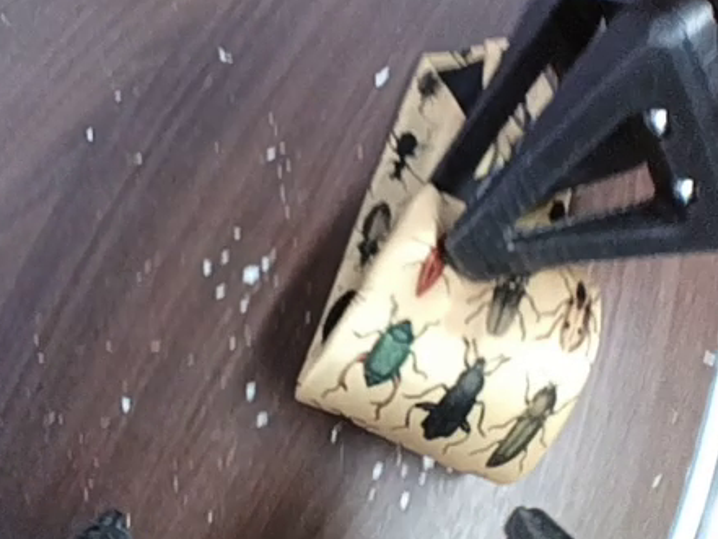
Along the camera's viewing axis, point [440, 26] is 242 mm out.
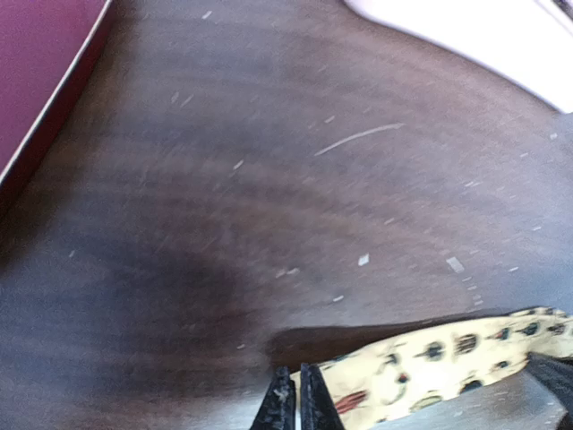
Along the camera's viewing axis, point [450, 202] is 157 mm out.
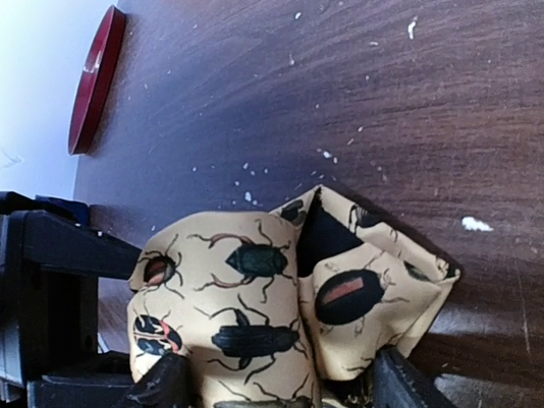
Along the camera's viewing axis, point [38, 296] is 114 mm out.
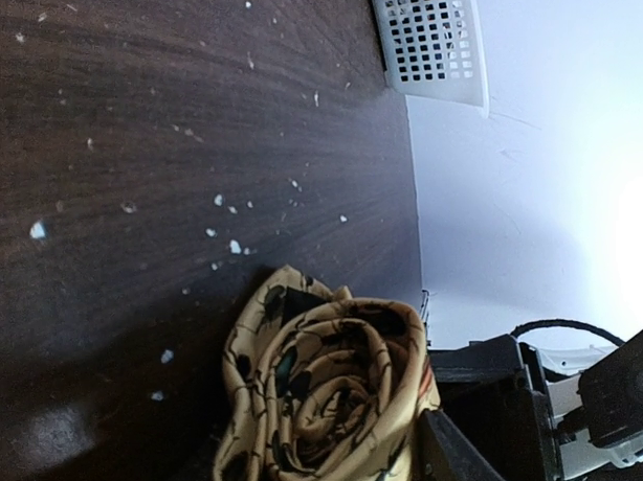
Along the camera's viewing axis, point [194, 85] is 87 mm out.
